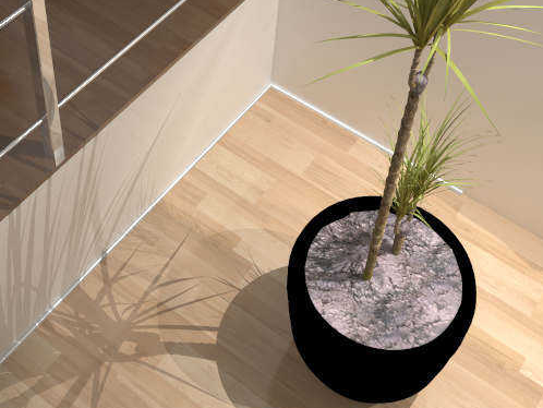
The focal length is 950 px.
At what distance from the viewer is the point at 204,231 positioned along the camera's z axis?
2.40 m

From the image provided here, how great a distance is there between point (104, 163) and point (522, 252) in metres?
1.06

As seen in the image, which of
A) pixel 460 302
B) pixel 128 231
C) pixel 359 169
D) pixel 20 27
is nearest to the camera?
pixel 460 302

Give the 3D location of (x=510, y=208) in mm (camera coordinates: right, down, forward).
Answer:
(598, 9, 2446)

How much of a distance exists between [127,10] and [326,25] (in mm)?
516

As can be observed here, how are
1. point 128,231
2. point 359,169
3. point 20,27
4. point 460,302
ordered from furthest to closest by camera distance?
point 359,169, point 128,231, point 20,27, point 460,302

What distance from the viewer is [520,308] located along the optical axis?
2.34 meters

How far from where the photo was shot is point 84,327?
223 centimetres

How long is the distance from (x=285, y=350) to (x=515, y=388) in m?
0.51

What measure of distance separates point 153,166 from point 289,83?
52cm

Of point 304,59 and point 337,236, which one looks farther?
point 304,59

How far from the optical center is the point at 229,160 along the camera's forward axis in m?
2.52

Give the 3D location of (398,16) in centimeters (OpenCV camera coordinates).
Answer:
(18, -27, 136)

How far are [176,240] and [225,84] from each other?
40cm

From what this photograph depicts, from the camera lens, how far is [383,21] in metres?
2.25

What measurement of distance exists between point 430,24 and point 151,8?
1.00m

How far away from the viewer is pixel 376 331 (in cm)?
192

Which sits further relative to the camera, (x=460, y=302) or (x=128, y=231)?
(x=128, y=231)

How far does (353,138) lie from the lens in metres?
2.60

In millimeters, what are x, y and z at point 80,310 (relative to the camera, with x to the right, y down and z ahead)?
(-435, 235, 2257)

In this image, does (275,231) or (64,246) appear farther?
(275,231)

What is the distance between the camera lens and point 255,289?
7.60 feet

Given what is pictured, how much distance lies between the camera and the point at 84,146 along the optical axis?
1974 mm
